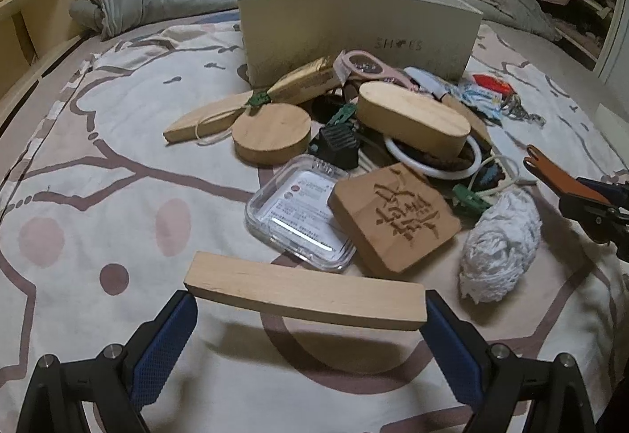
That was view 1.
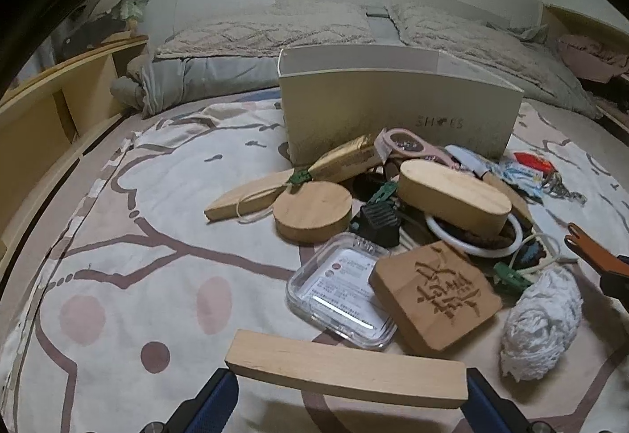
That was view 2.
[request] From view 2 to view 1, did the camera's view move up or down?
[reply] down
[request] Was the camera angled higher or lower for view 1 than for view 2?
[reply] lower
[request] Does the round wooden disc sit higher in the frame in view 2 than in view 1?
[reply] no
